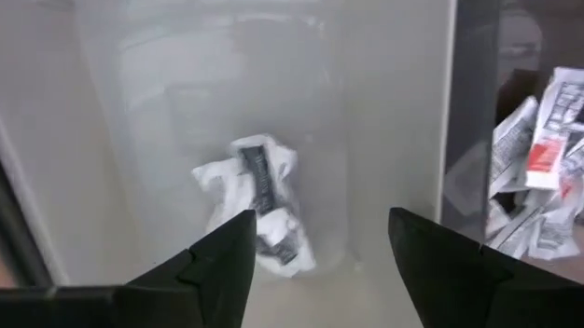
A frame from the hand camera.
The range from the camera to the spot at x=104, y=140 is 15 centimetres.
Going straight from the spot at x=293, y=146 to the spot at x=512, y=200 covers 13 centimetres.
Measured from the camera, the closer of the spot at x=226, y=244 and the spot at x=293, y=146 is the spot at x=226, y=244.
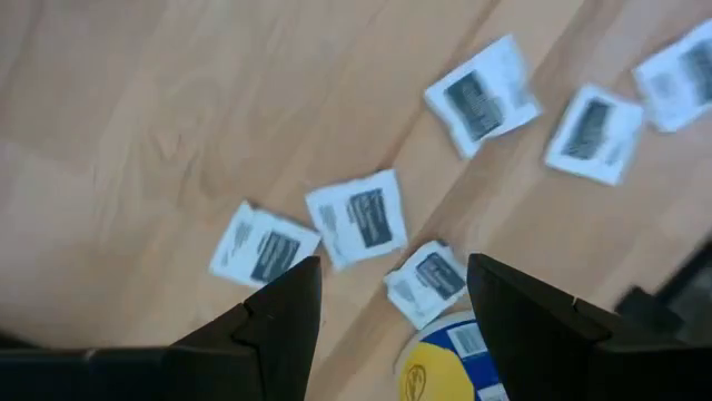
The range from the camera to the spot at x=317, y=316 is 10 centimetres.
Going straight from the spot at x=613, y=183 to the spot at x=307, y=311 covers 23 centimetres.
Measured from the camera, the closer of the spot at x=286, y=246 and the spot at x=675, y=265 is the spot at x=286, y=246.
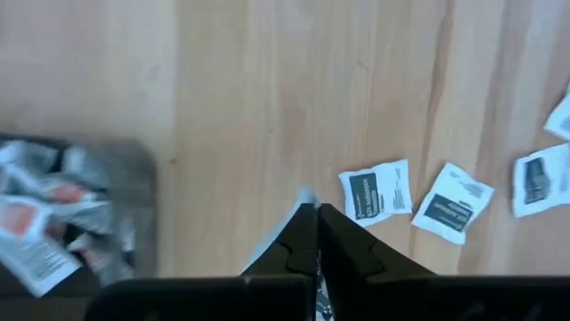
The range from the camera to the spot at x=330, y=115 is 21 centimetres.
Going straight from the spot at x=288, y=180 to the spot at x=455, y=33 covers 16 centimetres.
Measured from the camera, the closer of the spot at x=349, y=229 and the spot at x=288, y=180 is the spot at x=349, y=229.
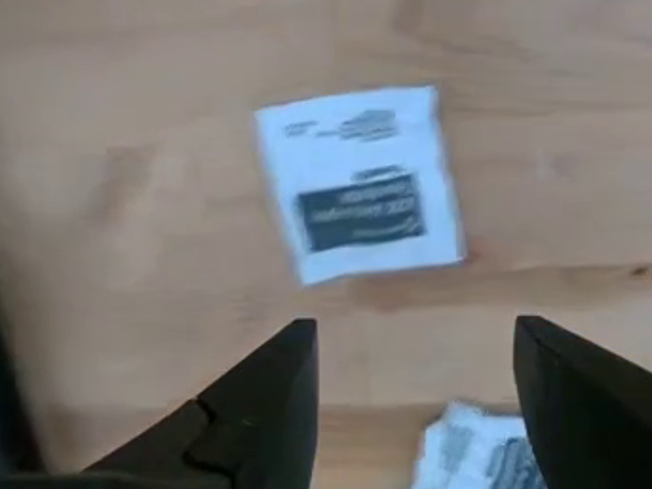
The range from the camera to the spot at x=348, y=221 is 18 centimetres.
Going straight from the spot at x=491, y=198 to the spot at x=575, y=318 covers 5 centimetres.
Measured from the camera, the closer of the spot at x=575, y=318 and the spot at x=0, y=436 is the spot at x=575, y=318.
